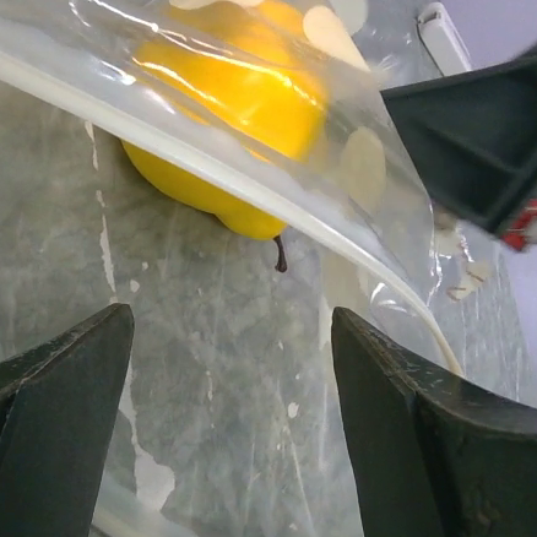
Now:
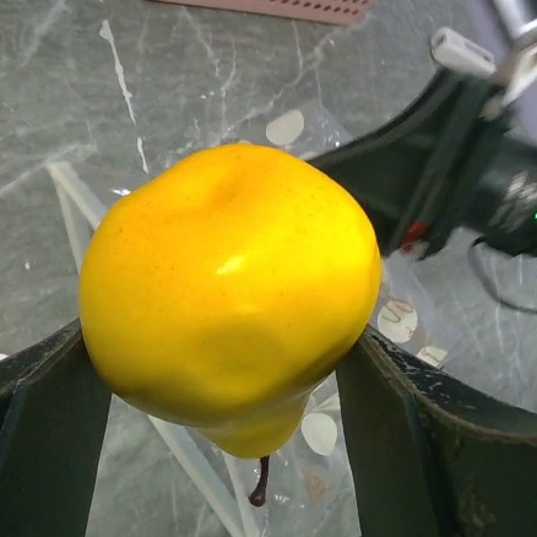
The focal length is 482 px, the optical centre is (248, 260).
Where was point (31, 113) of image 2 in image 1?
out of view
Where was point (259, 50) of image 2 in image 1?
out of view
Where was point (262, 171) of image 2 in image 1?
moved
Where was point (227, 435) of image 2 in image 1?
moved
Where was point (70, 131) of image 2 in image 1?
out of view
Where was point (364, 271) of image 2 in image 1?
moved
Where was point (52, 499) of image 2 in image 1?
on the gripper
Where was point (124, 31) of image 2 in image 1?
out of view
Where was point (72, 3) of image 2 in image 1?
out of view
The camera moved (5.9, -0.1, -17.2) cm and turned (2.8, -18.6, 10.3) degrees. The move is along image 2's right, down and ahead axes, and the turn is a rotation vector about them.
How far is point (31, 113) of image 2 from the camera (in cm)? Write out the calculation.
Match in image 1: out of view, so can't triangulate
Depth ≈ 32.8 cm
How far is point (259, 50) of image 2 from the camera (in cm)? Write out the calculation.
Match in image 1: out of view, so can't triangulate
Depth ≈ 46.9 cm
